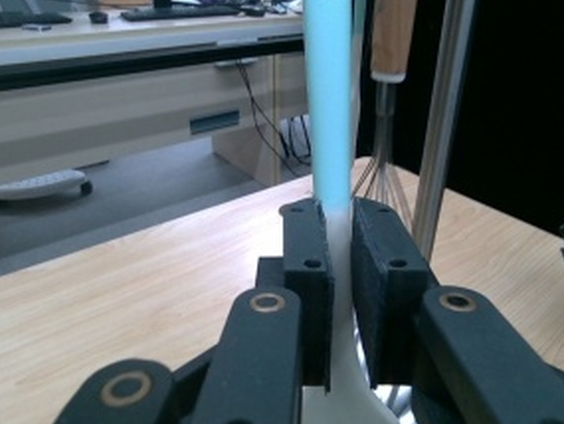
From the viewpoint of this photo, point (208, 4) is 183 cm away.
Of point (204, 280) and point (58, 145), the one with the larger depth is point (58, 145).
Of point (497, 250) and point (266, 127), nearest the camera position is point (497, 250).
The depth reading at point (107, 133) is 147 cm.
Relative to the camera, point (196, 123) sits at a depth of 164 cm.
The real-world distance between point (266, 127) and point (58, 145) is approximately 79 cm.
